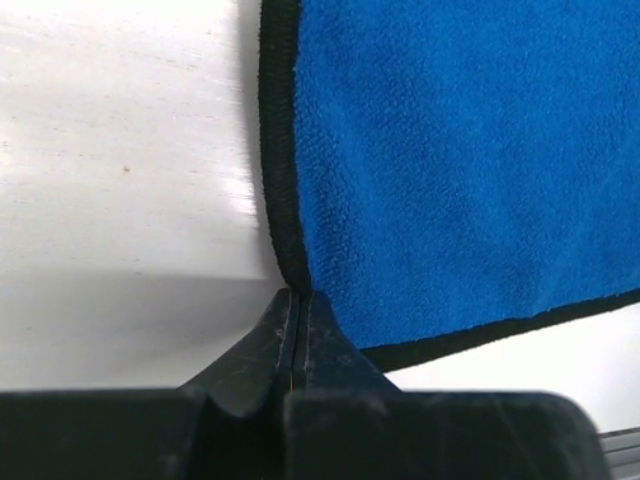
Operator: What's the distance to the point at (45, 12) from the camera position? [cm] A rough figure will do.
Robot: Looks like 10 cm.
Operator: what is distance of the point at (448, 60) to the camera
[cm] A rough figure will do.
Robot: 14 cm, roughly.
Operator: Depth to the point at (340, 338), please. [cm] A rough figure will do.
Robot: I'd say 10 cm.
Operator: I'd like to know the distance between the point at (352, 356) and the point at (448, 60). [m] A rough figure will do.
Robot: Somewhere around 0.09 m.
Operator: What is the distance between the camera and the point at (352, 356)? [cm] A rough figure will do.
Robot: 9 cm from the camera.
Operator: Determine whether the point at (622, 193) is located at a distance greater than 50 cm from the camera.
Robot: no
